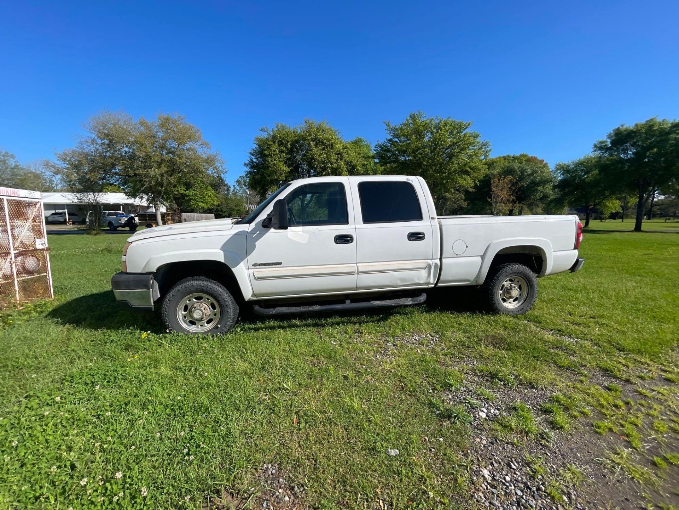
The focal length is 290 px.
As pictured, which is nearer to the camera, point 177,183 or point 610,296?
point 610,296

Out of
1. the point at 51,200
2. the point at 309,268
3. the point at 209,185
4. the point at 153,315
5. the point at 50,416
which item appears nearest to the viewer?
the point at 50,416

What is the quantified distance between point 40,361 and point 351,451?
10.9 feet

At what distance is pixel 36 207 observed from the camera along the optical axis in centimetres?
523

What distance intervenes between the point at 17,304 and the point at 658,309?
10045 millimetres

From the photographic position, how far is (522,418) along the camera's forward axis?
231cm

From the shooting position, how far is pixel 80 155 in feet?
69.3

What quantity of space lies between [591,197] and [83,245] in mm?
41532

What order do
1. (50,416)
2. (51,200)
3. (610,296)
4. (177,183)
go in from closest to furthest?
(50,416), (610,296), (177,183), (51,200)

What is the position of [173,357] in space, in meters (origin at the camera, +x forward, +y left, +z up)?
(3.14, 1.77, -1.09)

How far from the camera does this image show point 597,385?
274cm

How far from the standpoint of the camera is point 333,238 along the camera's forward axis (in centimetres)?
365

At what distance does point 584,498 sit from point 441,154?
23.2 meters

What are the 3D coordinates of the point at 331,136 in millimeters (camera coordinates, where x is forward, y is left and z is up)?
(22812, 643, 9153)

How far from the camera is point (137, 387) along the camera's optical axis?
258cm

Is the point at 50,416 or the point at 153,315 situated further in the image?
the point at 153,315

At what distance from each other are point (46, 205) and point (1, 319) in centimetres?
5476

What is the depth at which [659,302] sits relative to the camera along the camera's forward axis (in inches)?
190

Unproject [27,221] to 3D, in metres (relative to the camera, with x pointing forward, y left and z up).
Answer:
(5.09, 5.39, 0.57)

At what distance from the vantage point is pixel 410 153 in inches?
870

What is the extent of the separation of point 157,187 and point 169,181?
3.15 feet

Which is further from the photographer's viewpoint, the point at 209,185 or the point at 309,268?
the point at 209,185

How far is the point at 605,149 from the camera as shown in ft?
87.2
